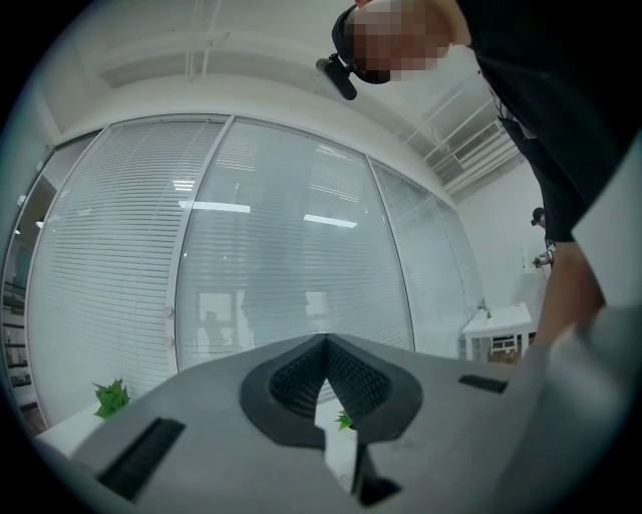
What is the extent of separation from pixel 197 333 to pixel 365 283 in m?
0.73

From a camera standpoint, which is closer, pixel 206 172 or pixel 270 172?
pixel 206 172

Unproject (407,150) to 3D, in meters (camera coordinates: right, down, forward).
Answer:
(1.407, -1.764, 1.981)

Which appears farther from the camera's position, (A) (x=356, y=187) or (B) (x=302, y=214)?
(A) (x=356, y=187)

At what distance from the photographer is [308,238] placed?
684 millimetres

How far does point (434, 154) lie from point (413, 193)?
1.83m

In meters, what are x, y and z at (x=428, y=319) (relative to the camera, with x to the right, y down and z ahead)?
(0.717, 0.419, 0.851)

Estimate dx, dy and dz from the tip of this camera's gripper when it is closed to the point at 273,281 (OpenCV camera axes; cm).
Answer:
(-19.4, 3.9, 44.9)

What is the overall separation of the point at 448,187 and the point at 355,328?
306.4cm

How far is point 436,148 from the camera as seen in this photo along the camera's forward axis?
6.343ft

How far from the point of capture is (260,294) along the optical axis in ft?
1.71

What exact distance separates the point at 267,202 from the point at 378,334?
2.706ft

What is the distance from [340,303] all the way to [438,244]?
49.49 inches

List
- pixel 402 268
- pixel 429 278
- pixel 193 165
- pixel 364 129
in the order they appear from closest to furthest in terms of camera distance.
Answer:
pixel 193 165 < pixel 402 268 < pixel 429 278 < pixel 364 129

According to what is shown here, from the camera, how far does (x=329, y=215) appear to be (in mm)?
782

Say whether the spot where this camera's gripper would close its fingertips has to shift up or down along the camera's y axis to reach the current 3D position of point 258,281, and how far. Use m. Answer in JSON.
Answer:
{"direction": "down", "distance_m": 0.037}

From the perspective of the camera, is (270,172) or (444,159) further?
(444,159)

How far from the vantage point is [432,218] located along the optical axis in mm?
1395

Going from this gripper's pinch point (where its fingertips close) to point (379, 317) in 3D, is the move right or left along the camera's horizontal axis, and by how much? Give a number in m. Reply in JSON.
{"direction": "right", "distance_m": 0.278}

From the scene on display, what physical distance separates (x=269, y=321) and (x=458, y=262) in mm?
1971

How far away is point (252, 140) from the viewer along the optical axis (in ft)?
2.48

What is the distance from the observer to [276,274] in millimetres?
573

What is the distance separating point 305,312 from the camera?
0.57 meters

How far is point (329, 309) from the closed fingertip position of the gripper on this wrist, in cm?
52.9

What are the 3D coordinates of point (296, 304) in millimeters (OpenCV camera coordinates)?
(-99, 183, 565)

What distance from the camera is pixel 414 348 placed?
72.4 centimetres

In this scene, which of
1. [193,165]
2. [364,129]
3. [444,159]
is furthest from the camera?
[444,159]
